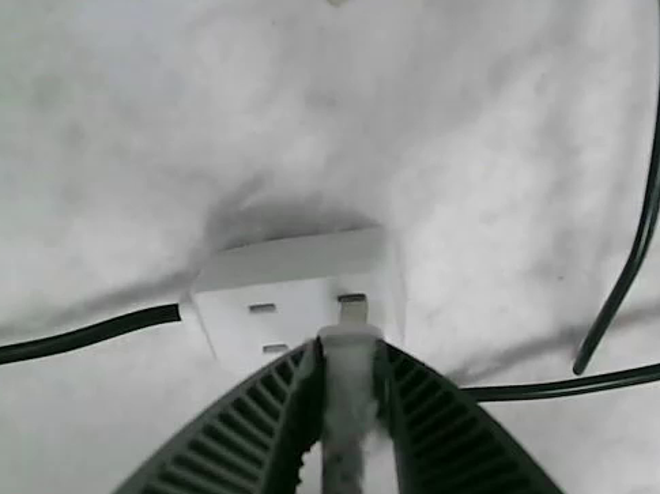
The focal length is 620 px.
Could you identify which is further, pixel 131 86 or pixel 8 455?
pixel 8 455

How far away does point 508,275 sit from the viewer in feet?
0.524

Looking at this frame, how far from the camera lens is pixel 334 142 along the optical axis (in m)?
0.152

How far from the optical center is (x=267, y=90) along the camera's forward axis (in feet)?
0.486

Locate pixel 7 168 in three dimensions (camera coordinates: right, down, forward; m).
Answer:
(-0.084, -0.021, 0.166)

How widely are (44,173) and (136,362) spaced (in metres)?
0.061

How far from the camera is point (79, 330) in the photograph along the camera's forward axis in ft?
0.585

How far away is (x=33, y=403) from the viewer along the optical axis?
0.662ft

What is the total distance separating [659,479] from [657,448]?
0.040 ft

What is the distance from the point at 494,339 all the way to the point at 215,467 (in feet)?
0.325

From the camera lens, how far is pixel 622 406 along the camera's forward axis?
0.168m

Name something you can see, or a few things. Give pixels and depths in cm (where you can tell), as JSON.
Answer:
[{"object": "white socket", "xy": [290, 291]}, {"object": "black lead", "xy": [59, 343], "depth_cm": 17.9}, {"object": "white plug", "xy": [347, 389]}]

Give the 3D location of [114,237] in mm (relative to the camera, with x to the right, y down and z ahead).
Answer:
(-59, -3, 173)

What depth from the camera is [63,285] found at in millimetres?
181

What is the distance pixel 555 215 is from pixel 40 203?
0.444 ft

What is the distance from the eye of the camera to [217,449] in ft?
0.305
